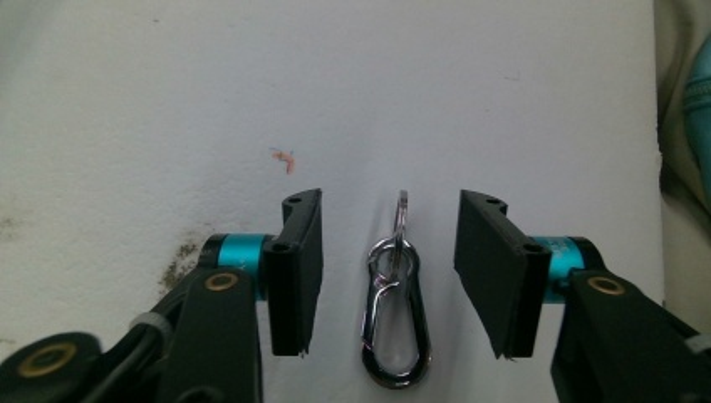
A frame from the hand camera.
**How far apart are the silver carabiner seen at (396, 323) and the white worktop seen at (420, 101) in real space, point to point?**
Approximately 0.090 m.

**How far is the silver carabiner seen at (396, 323) from me, looking through this camera?**
Approximately 0.123 m.

**Which is nearer to us in this shot, the spot at (358, 20) or the spot at (145, 298)?**
The spot at (145, 298).

**Tell me whether the spot at (502, 215) is closer to the camera than the white worktop seen at (420, 101).**
Yes.

**How far is the spot at (668, 57) from me, looking through this camera?**
Approximately 0.314 m.

**The spot at (56, 71) — depth?**
Approximately 0.158 m.

**So how far away from us is the spot at (265, 98) in this picture?**
Approximately 0.154 m.

**Estimate how far from the lens the spot at (331, 340) is.**
Approximately 0.125 m.

